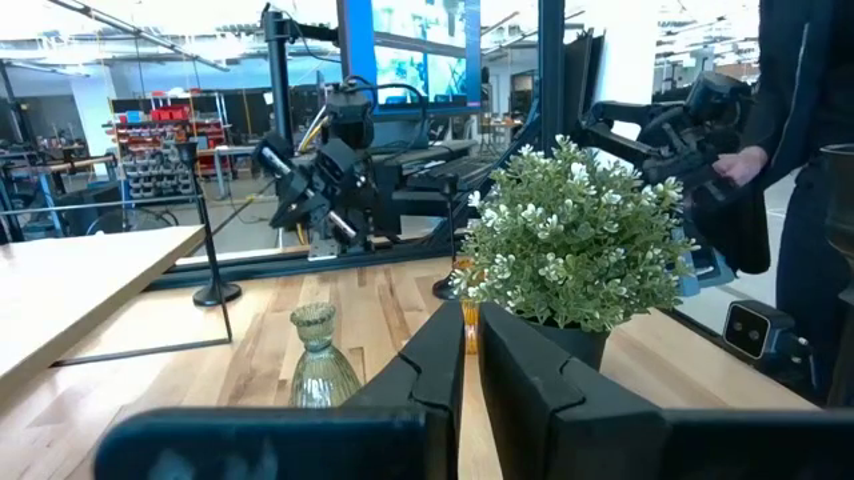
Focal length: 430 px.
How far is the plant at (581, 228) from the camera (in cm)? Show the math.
Real span ≈ 12.9 cm
Edges: (550, 318), (604, 163)
Apparent span = √((604 − 550)² + (318 − 163)²) = 164 px
Distance = focal length × real span / apparent span = 430 × 12.9 / 164 = 33.8 cm
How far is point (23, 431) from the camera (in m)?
0.403
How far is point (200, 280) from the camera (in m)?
0.731
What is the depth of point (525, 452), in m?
0.070
